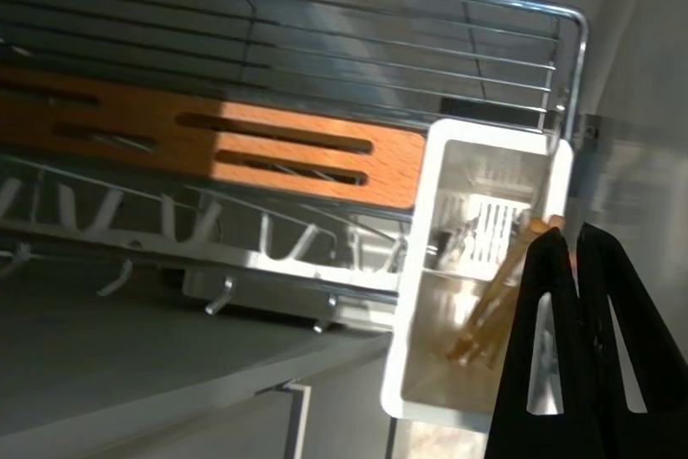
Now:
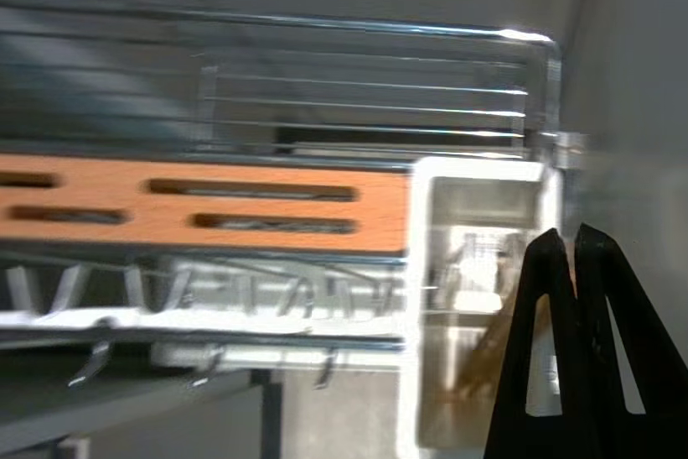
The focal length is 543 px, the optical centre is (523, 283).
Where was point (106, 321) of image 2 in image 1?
[339, 283]
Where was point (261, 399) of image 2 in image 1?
hidden
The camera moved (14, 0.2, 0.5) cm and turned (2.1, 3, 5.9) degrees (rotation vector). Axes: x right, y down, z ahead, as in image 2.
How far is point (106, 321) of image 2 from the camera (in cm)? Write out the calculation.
In image 1: (339, 283)
Lens distortion: small
With the camera's turn undone = (339, 283) rotated by (-2.1, -3, -5.9) degrees = (309, 324)
Disparity in x = 309 - 106 = 203 px
Pixels from centre = 309 - 523 = -214 px
Depth = (focal length · move right - pixels from centre · move ahead) / disparity = (543 · 14 - (-214) · 0.5) / 203 = (7602 - (-107)) / 203 = 7709 / 203 = 38.0 cm
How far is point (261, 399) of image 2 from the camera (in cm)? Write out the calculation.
In image 1: hidden, so can't triangulate
Estimated depth ≈ 74.8 cm
